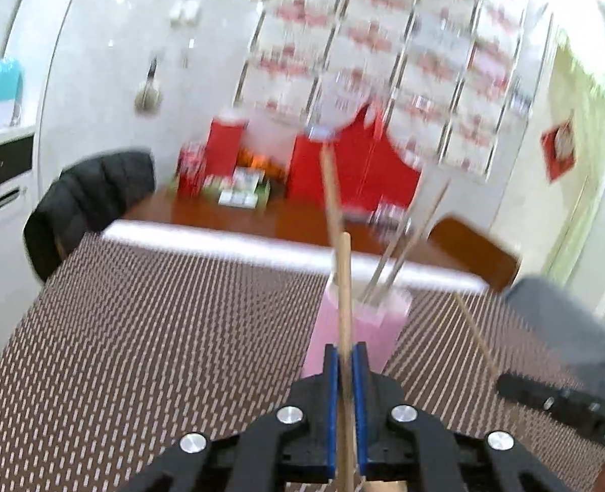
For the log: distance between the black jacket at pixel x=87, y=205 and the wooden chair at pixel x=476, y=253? From the black jacket at pixel x=87, y=205 to the wooden chair at pixel x=476, y=253 it is 109.3 cm.
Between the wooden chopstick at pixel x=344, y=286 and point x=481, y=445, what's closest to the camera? Of the wooden chopstick at pixel x=344, y=286 and point x=481, y=445, the one in front from the camera's view is point x=481, y=445.
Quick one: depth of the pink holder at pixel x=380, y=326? The pink holder at pixel x=380, y=326 sits 24.2 cm from the camera.
